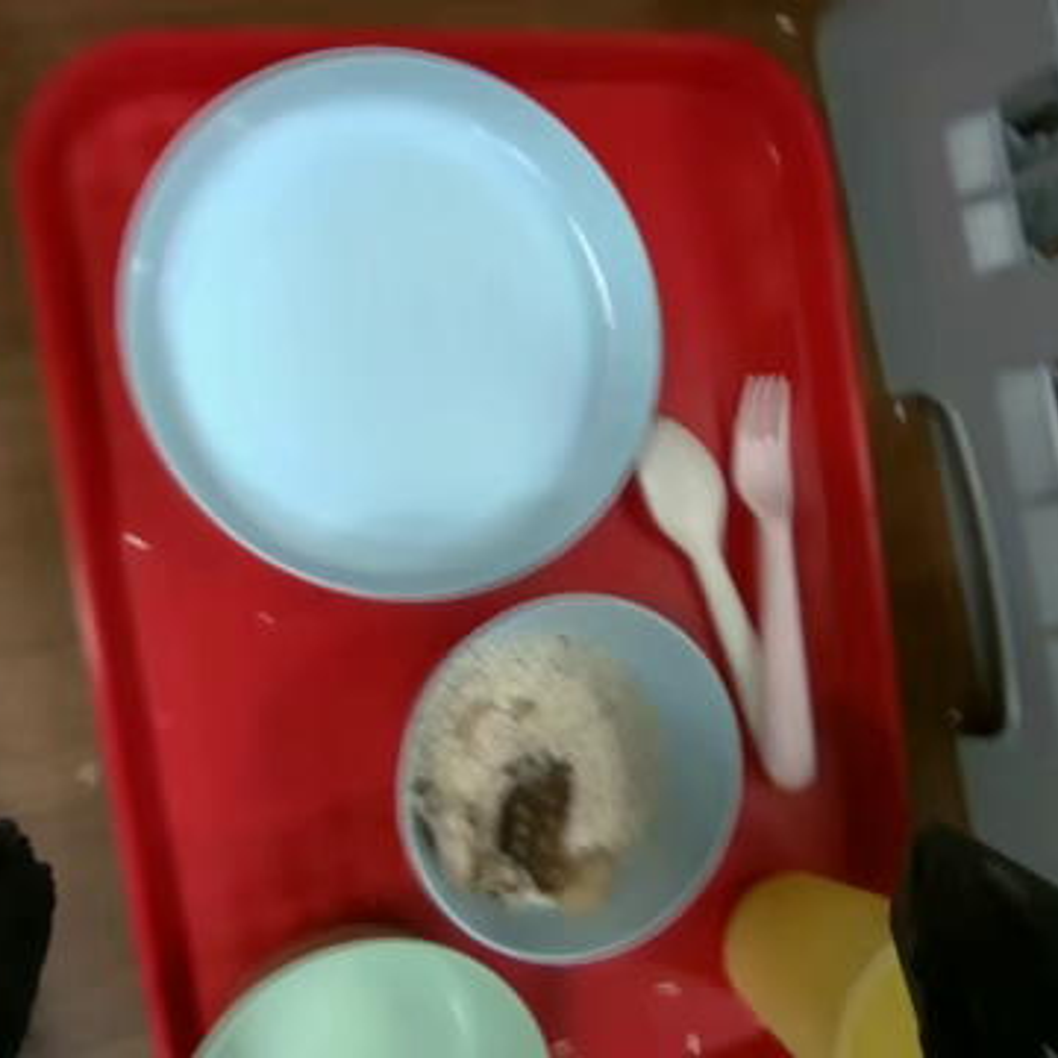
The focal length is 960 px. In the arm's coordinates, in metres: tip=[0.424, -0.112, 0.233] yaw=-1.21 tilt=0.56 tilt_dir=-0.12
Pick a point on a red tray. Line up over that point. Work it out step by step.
Red tray: at (257, 674)
Going straight down, the gripper lands at: (269, 650)
Error right in the image ≈ -0.004 m
Error up in the image ≈ -0.008 m
Image right, in the arm's axes = (cos(yaw), sin(yaw)) = (cos(-1.21), sin(-1.21)) = (0.353, -0.936)
Image up, in the arm's axes = (-sin(yaw), cos(yaw)) = (0.936, 0.353)
Move = error right × image right + error up × image up = -0.004 × (0.353, -0.936) + (-0.008) × (0.936, 0.353) = (-0.009, 0.001) m
New position = tip + move = (0.424, -0.112) + (-0.009, 0.001) = (0.415, -0.111) m
Length of the move = √((-0.009)² + 0.001²) = 0.009 m
Lined up already (within 0.02 m)? 0.009 < 0.02, so yes
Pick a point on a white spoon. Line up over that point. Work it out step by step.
White spoon: at (683, 480)
Going straight down, the gripper lands at: (269, 650)
Error right in the image ≈ 0.153 m
Error up in the image ≈ 0.063 m
Image right, in the arm's axes = (cos(yaw), sin(yaw)) = (cos(-1.21), sin(-1.21)) = (0.353, -0.936)
Image up, in the arm's axes = (-sin(yaw), cos(yaw)) = (0.936, 0.353)
Move = error right × image right + error up × image up = 0.153 × (0.353, -0.936) + 0.063 × (0.936, 0.353) = (0.113, -0.121) m
New position = tip + move = (0.424, -0.112) + (0.113, -0.121) = (0.537, -0.233) m
Length of the move = √(0.113² + (-0.121)²) = 0.166 m
Lined up already (within 0.02 m)? 0.166 ≥ 0.02, so no
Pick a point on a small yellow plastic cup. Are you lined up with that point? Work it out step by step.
Small yellow plastic cup: at (812, 965)
Going straight down, the gripper lands at: (269, 650)
Error right in the image ≈ 0.180 m
Error up in the image ≈ -0.105 m
Image right, in the arm's axes = (cos(yaw), sin(yaw)) = (cos(-1.21), sin(-1.21)) = (0.353, -0.936)
Image up, in the arm's axes = (-sin(yaw), cos(yaw)) = (0.936, 0.353)
Move = error right × image right + error up × image up = 0.180 × (0.353, -0.936) + (-0.105) × (0.936, 0.353) = (-0.035, -0.206) m
New position = tip + move = (0.424, -0.112) + (-0.035, -0.206) = (0.389, -0.318) m
Length of the move = √((-0.035)² + (-0.206)²) = 0.209 m
Lined up (within 0.02 m)? 0.209 ≥ 0.02, so no
